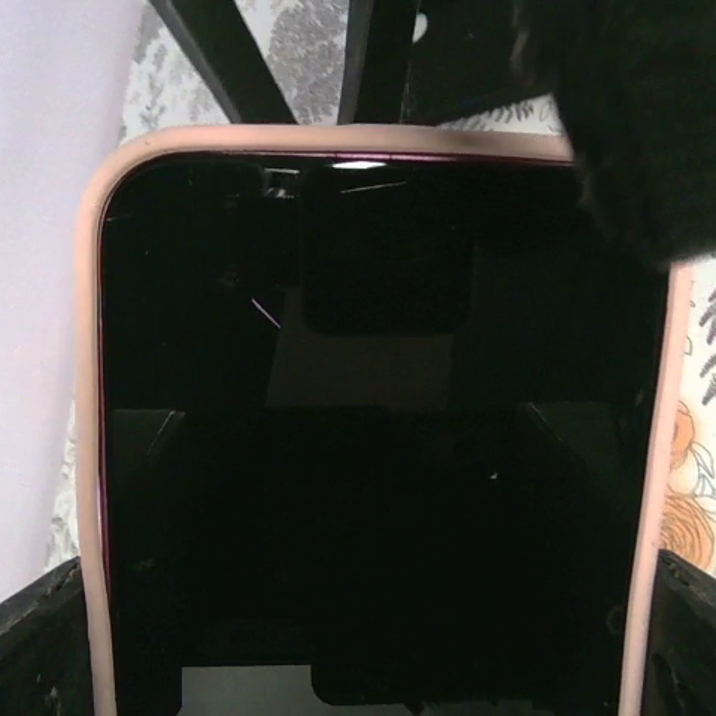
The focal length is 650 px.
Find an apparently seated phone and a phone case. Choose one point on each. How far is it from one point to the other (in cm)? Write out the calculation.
Apparently seated phone: at (382, 346), depth ≈ 8.3 cm
Phone case: at (236, 137), depth ≈ 7.4 cm
Offset in the image plane ≈ 3.0 cm
Depth offset = 8.3 - 7.4 = 0.9 cm
Total distance = √(offset in the image plane² + depth offset²) = √(3.0² + 0.9²) = 3.1 cm
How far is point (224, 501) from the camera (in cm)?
8.4
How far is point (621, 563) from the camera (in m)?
0.084
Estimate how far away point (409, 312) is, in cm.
8.2
